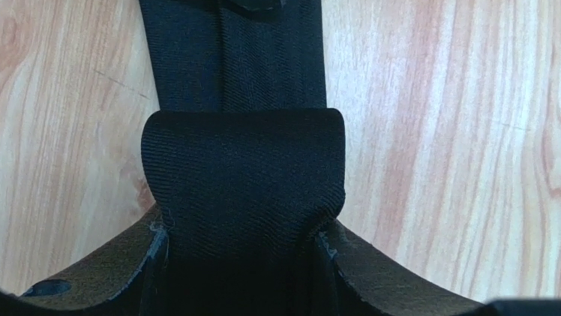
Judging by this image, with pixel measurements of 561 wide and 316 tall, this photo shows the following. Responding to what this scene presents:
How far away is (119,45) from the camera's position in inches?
6.24

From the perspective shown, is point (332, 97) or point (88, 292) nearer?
point (88, 292)

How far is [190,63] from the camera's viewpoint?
15.5 centimetres

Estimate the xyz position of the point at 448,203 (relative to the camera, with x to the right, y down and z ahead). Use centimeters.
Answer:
(5.4, 1.5, 16.3)

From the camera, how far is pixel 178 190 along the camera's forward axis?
4.69 inches

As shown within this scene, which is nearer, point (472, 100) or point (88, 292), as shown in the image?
point (88, 292)

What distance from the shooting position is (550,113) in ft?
0.54

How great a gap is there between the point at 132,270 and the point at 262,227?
43 millimetres

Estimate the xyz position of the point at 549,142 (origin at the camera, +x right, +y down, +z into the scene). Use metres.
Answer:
(0.087, -0.005, 0.164)

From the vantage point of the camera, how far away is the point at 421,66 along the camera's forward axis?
0.534 feet

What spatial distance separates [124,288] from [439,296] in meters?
0.05

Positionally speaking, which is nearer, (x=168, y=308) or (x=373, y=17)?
(x=168, y=308)

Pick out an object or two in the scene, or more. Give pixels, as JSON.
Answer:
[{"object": "black tie", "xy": [243, 161]}]

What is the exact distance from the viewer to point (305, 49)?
15.7 cm

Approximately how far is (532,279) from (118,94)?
0.15 meters

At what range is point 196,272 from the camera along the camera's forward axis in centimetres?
12.0

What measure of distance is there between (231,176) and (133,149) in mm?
53

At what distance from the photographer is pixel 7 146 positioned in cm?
15.6
